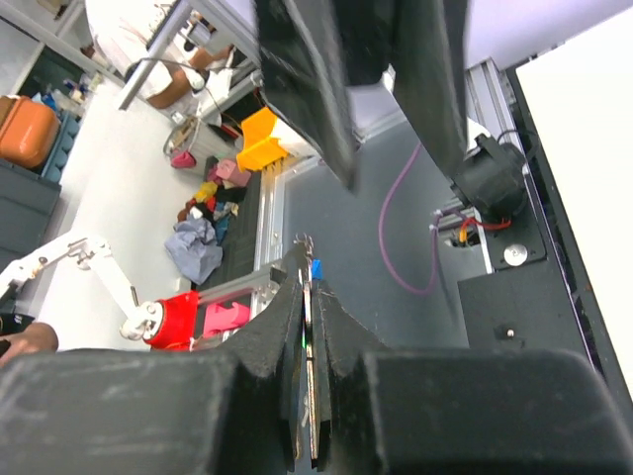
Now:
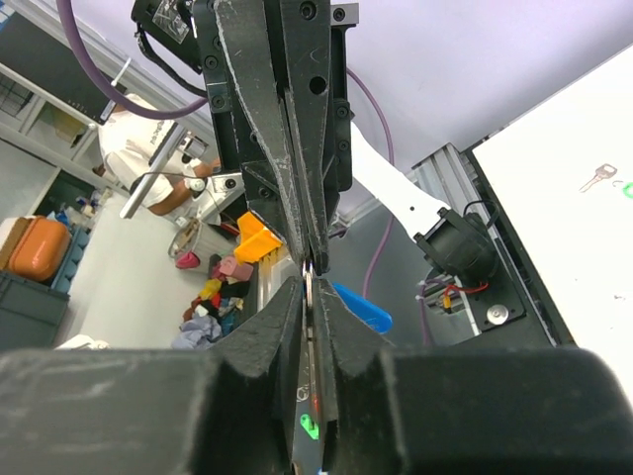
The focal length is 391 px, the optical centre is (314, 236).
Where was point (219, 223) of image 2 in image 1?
[219, 123]
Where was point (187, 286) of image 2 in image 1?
[182, 186]
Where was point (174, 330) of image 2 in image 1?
[168, 229]
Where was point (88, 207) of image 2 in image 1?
[77, 92]
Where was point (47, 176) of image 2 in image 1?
[30, 52]
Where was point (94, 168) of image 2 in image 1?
[82, 48]
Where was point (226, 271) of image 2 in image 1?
[222, 175]
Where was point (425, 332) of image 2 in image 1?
[435, 264]
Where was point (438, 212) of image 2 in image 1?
[476, 138]
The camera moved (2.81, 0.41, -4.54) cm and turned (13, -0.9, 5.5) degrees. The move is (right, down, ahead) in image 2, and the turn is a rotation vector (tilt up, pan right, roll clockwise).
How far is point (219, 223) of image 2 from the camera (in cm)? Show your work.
Match in image 1: (219, 123)
Lens distortion: small
Corrected for the turn = (219, 123) rotated by (-13, 0.9, -5.5) degrees = (223, 224)
Disparity in x = 223 - 219 = 4 px, too small to triangulate
Depth: about 159.1 cm
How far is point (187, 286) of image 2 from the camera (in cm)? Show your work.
Match in image 1: (182, 186)
Lens distortion: small
Corrected for the turn = (182, 186) rotated by (-13, 0.9, -5.5) degrees = (189, 288)
Disparity in x = 189 - 187 = 2 px, too small to triangulate
Depth: about 271.6 cm
